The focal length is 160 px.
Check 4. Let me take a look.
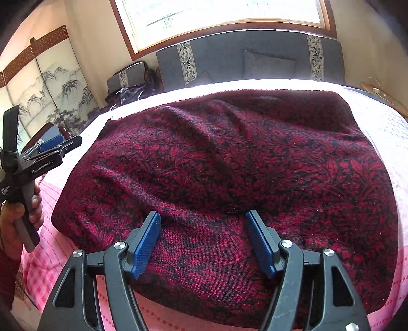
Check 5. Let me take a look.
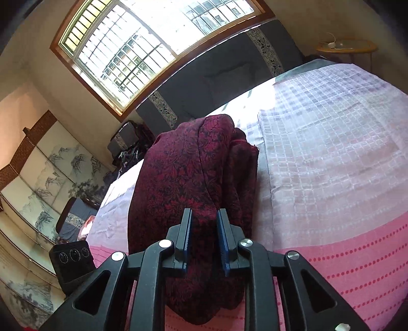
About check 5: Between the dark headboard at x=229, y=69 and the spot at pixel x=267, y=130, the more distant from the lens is the dark headboard at x=229, y=69.
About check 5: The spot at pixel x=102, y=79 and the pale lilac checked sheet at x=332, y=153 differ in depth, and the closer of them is the pale lilac checked sheet at x=332, y=153.
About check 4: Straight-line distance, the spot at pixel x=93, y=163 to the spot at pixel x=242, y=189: 0.185 m.
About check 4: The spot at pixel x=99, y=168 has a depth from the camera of 0.159 m.
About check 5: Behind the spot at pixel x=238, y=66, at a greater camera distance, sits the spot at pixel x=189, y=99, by 0.268 m.
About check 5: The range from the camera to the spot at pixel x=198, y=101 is 1.168 m.
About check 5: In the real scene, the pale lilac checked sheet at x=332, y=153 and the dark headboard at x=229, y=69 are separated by 1.061 m, point to point.
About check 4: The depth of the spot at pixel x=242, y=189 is 0.120 m.
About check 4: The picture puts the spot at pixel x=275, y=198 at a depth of 0.109 m.
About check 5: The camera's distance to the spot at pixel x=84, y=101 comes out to 1.347 m.
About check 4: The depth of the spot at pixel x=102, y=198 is 0.138 m.
